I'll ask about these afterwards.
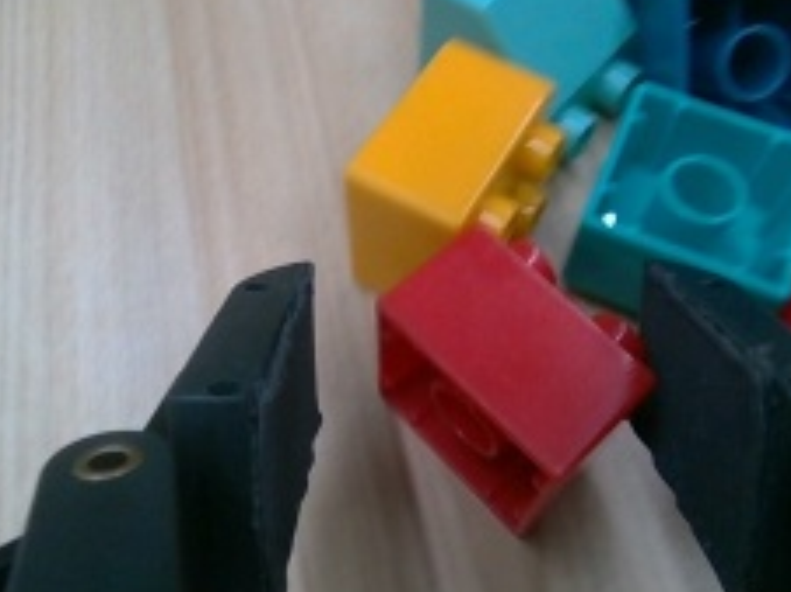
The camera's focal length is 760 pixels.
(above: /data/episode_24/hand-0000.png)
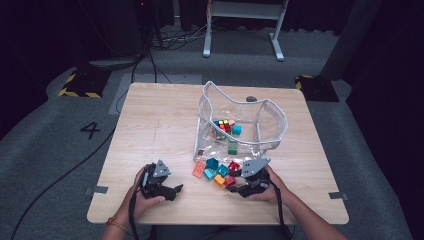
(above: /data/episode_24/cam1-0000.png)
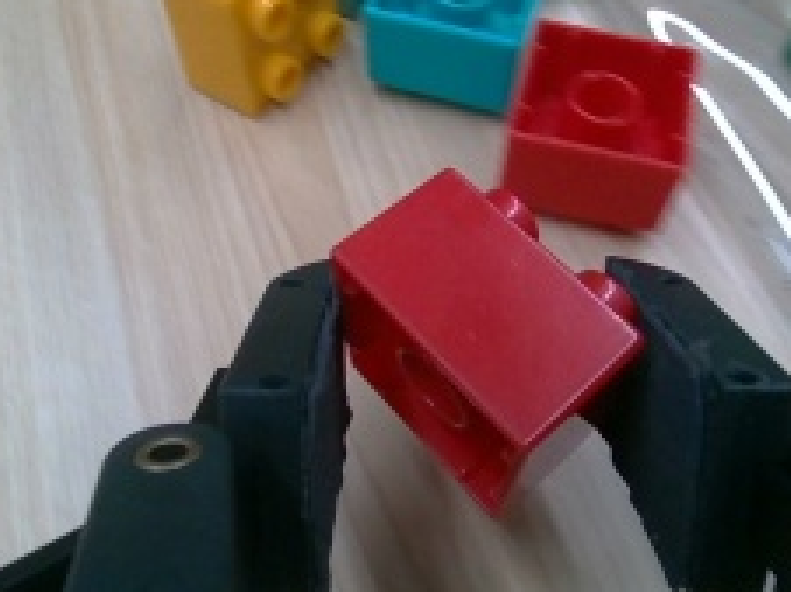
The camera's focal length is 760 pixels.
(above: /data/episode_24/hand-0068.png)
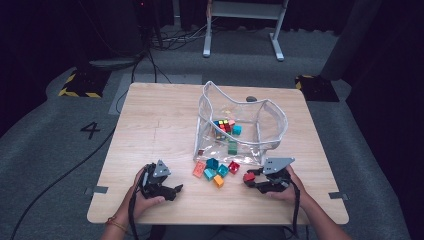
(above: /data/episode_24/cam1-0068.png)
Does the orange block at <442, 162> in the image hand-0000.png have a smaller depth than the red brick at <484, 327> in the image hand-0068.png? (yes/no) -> No
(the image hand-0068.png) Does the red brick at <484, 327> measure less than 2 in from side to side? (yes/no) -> Yes
